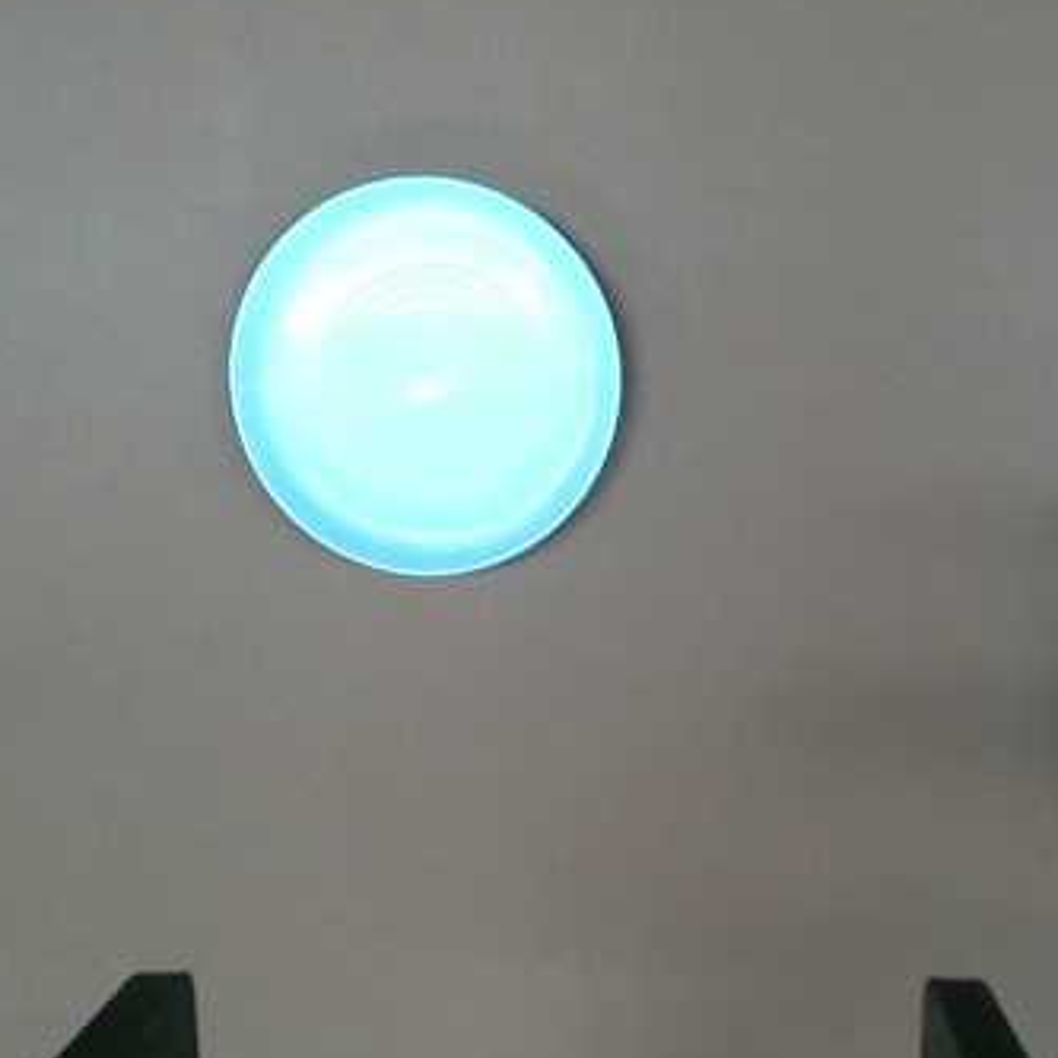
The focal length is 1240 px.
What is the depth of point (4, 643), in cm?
62.5
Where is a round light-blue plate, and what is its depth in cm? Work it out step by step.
Pixel: (424, 376)
Opposite edges: (425, 179), (425, 576)
Apparent span = 576 - 179 = 397 px
Real span ≈ 18.5 cm
Depth = focal length × real span / apparent span = 1240 × 18.5 / 397 = 57.8 cm
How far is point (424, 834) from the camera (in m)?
0.632
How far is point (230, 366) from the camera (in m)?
0.597
